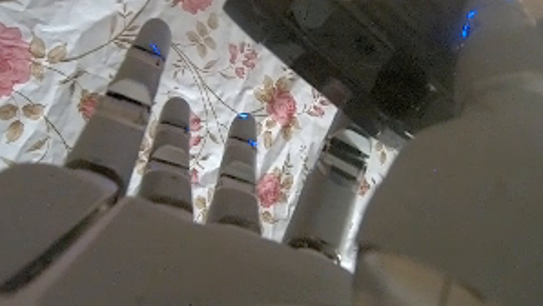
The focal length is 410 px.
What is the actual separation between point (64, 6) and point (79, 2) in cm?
1.8

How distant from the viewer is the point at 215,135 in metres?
0.603

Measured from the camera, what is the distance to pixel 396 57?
0.418 ft

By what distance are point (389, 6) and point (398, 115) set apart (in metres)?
0.034

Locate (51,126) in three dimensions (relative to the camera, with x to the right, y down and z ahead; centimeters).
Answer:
(-26.5, -3.1, 50.5)

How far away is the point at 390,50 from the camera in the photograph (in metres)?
0.127

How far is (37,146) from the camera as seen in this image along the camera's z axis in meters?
0.497

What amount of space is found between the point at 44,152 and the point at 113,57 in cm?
13.9

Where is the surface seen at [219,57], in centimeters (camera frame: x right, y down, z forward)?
(-7.7, -13.5, 61.5)

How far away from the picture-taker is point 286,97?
0.669 m

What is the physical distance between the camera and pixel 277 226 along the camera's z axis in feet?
2.101

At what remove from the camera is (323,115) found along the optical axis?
0.703 meters

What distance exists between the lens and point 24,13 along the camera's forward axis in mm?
486

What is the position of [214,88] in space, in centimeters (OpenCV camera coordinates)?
(-8.4, -9.0, 60.5)

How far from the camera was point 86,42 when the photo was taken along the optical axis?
0.528 metres

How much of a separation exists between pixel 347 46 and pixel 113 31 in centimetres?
49.0
